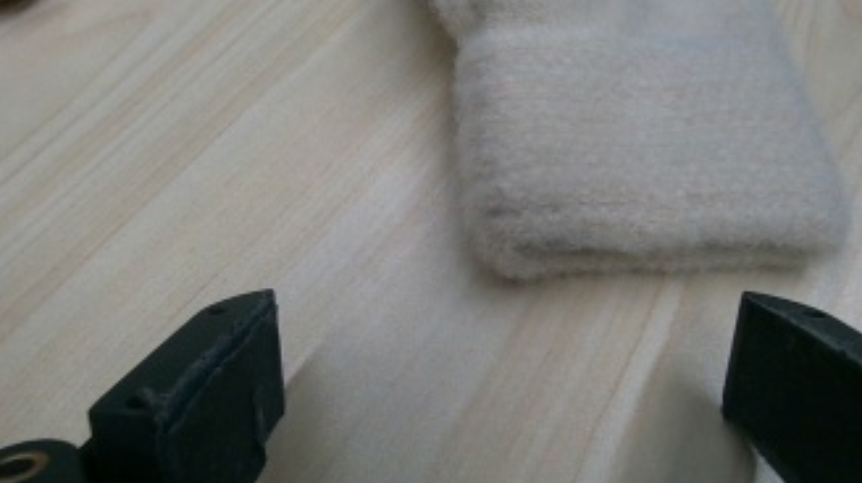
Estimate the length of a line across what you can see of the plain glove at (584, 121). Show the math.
Real size: about 7.6 cm
Endpoints: (458, 128), (812, 110)
Size in pixels = sqrt((812 - 458)^2 + (128 - 110)^2) = 354 px
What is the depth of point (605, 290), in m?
0.115
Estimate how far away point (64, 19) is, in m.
0.154
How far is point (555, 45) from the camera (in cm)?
11.2
